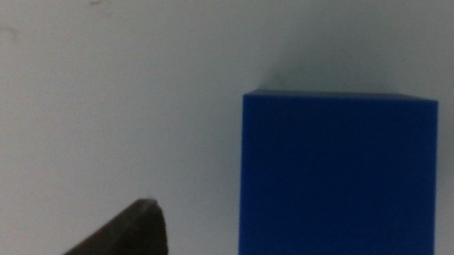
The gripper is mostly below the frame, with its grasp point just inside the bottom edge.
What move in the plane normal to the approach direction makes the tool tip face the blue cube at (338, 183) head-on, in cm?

0.3 cm right and 0.3 cm up, then it's aligned.

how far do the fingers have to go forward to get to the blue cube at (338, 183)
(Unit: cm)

I'd say 2.1 cm.

